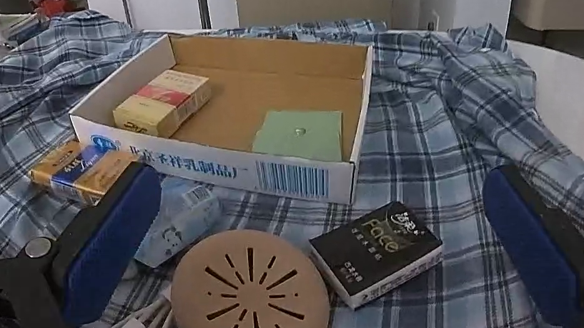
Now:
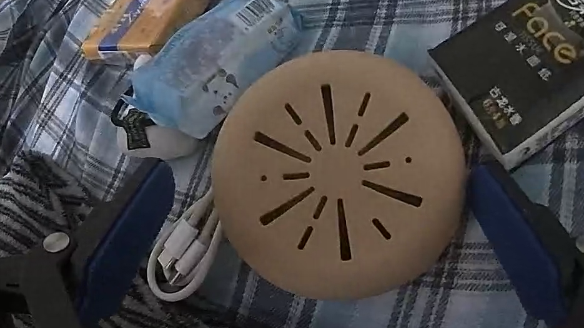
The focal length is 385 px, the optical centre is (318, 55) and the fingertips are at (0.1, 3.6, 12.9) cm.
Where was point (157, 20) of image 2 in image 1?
[110, 177]
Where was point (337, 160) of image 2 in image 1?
[254, 290]
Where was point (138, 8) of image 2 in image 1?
[90, 160]
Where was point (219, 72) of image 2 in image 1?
[171, 228]
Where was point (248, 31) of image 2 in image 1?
[193, 207]
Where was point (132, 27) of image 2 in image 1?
[85, 174]
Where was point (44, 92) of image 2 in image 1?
out of view
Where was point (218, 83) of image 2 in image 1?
[170, 235]
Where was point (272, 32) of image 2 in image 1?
[206, 211]
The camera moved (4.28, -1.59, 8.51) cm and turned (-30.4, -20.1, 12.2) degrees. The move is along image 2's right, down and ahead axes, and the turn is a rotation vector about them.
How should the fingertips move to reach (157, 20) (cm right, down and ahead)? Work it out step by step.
In image 1: (110, 177)
Lens distortion: too large to triangulate
Depth: about 20.1 cm
Right of the camera: about -9.0 cm
Down from the camera: about -1.9 cm
From the fingertips = (right, down, depth) - fingertips = (-9.0, -1.9, 20.1) - (0.1, 3.6, 12.9) = (-9.1, -5.5, 7.2) cm
Between the fingers? no
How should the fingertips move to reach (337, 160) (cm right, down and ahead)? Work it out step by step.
In image 1: (254, 290)
Lens distortion: too large to triangulate
Depth: about 11.0 cm
Right of the camera = (x - centre x) * depth / focal length = (337 - 318) * 11.0 / 385 = 0.5 cm
Down from the camera = (y - centre y) * depth / focal length = (160 - 55) * 11.0 / 385 = 3.0 cm
From the fingertips = (right, down, depth) - fingertips = (0.5, 3.0, 11.0) - (0.1, 3.6, 12.9) = (0.4, -0.6, -1.9) cm
Between the fingers? maybe
